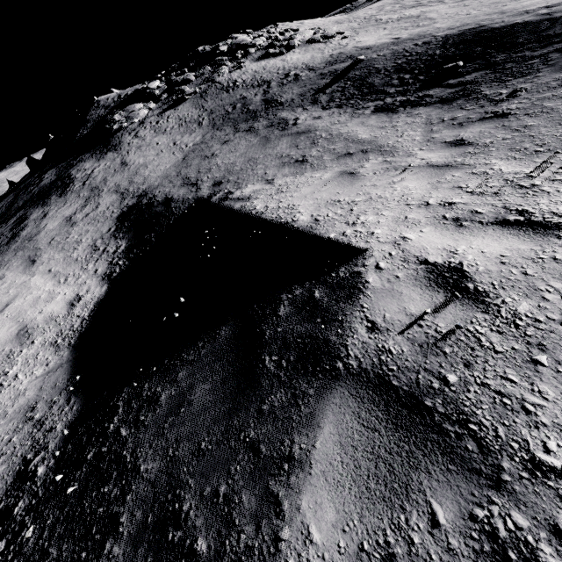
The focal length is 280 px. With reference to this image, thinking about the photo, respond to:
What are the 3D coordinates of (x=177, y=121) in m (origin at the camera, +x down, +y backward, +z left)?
(-9.23, -16.27, 5.97)

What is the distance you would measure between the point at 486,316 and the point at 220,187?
26.0 feet

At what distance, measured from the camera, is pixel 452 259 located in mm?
2455

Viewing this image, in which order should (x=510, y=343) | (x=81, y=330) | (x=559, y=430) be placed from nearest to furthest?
1. (x=559, y=430)
2. (x=510, y=343)
3. (x=81, y=330)

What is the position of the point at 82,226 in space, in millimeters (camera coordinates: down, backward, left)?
(-1971, -10258, 7261)

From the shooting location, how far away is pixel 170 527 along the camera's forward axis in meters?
1.91

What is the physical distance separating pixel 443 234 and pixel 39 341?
794 centimetres

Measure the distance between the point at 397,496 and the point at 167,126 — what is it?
19.2 meters

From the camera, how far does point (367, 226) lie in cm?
335

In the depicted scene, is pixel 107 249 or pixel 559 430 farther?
pixel 107 249

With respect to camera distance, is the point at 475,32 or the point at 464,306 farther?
the point at 475,32

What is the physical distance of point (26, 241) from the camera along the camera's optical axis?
10.7 m

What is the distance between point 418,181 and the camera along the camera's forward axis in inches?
163

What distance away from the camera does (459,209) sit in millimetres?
3127

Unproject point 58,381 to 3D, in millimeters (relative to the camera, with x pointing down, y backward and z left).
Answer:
(1768, -4941, 3915)

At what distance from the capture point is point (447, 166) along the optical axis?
4363 mm

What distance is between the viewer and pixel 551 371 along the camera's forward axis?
5.25ft

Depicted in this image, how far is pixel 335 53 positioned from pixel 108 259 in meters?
17.3

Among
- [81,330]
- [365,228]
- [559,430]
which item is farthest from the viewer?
[81,330]

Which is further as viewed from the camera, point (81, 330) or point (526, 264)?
point (81, 330)

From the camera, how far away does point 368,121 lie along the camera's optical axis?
7.74 metres

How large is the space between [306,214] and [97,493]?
402cm

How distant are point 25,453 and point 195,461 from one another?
3166 millimetres
